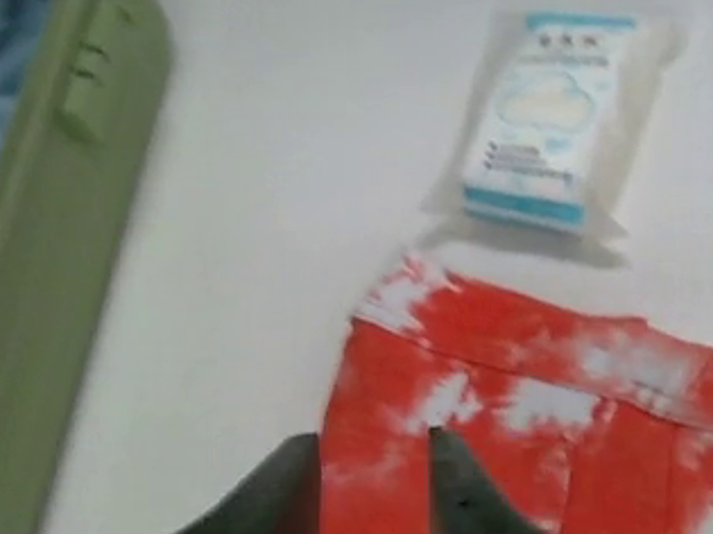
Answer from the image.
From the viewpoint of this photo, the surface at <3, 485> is 43.2 cm away.
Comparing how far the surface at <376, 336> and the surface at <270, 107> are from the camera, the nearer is the surface at <376, 336>.
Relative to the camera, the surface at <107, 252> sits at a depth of 52.8 cm.
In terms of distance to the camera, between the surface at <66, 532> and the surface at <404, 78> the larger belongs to the surface at <404, 78>.
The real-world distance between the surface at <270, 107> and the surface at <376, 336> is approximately 19.8 cm.
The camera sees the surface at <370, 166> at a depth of 51.2 cm.
